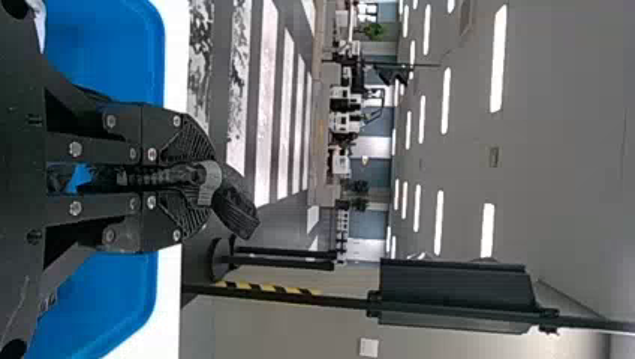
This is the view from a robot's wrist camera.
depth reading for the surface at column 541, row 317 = 4.6 ft
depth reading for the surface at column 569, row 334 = 7.0 ft
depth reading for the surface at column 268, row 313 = 7.7 ft
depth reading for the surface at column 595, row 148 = 7.5 ft
